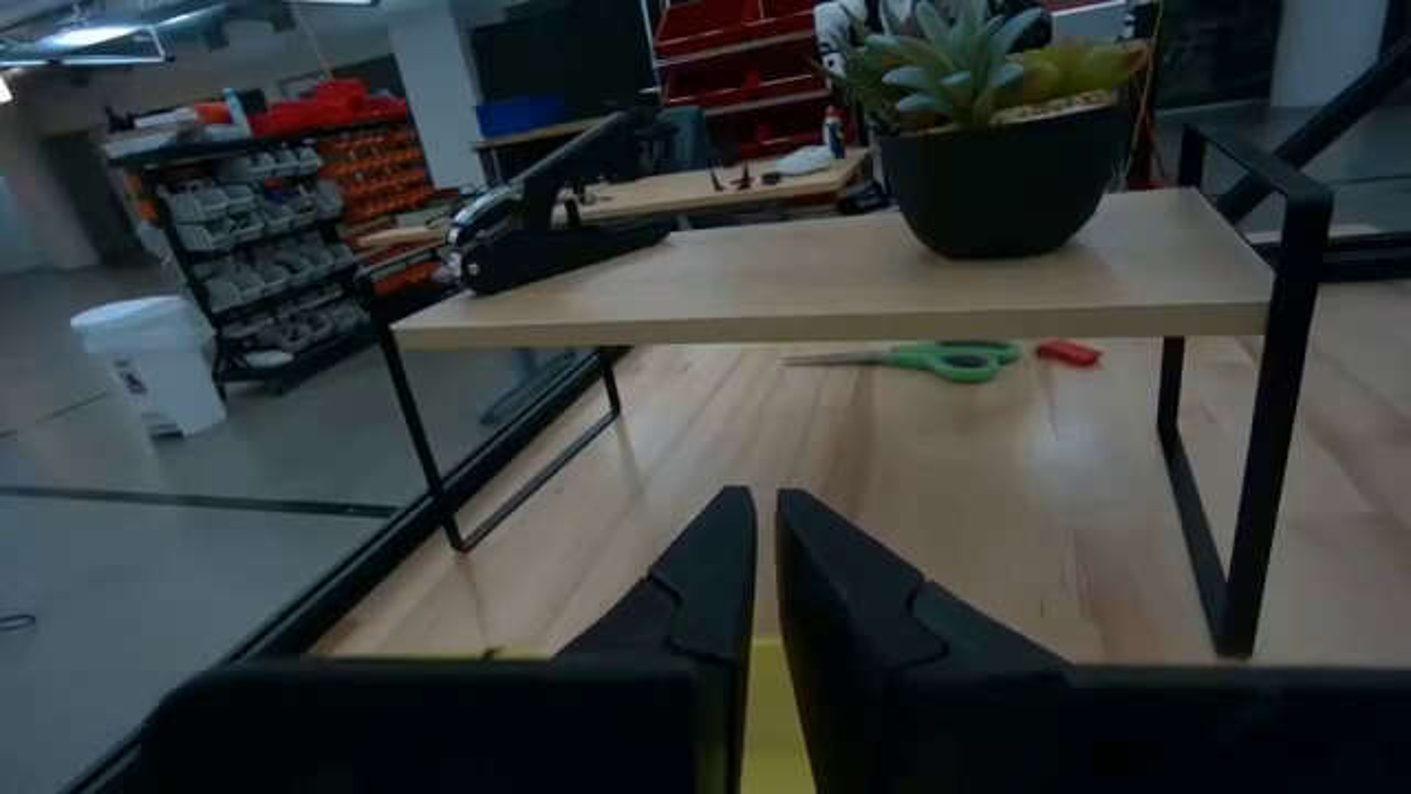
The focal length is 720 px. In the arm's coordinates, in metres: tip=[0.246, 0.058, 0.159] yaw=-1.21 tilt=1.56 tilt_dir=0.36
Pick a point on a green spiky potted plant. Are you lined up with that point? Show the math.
Green spiky potted plant: at (984, 111)
Spot straight below the gripper: below the image
Error right in the image: about 0.104 m
Error up in the image: about 0.201 m
Image right, in the arm's axes = (cos(yaw), sin(yaw)) = (cos(-1.21), sin(-1.21)) = (0.353, -0.936)
Image up, in the arm's axes = (-sin(yaw), cos(yaw)) = (0.936, 0.353)
Move = error right * image right + error up * image up = 0.104 * (0.353, -0.936) + 0.201 * (0.936, 0.353) = (0.225, -0.026) m
Goal = tip + move = (0.246, 0.058) + (0.225, -0.026) = (0.471, 0.032) m
Length of the move = sqrt(0.225^2 + (-0.026)^2) = 0.226 m
Lined up (within 0.02 m)? 0.226 >= 0.02, so no
